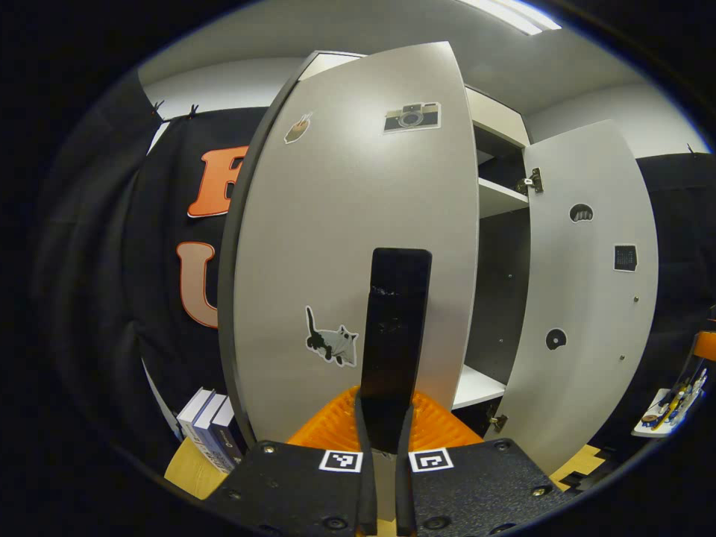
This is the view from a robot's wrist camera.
<question>depth of the point at (333, 177)
No need to be exact.</question>
<answer>184 mm.</answer>
<question>How far off is the point at (561, 372) from whoever took this picture? No need to be exact.</question>
<answer>254 mm.</answer>
<question>Where along the depth axis is the point at (266, 139), counting from the camera? No need to be exact.</question>
<answer>236 mm.</answer>
<question>Can you tell if the point at (263, 309) is closer to the camera than the point at (570, 339)?</question>
<answer>Yep.</answer>
<question>Find the distance between the point at (357, 154) and the point at (361, 152). No need to be exact.</question>
<answer>4 mm.</answer>
<question>Depth reading at the point at (361, 152)? No need to be exact.</question>
<answer>175 mm.</answer>
<question>Depth estimate for the point at (357, 154), please. No need to be exact.</question>
<answer>176 mm.</answer>
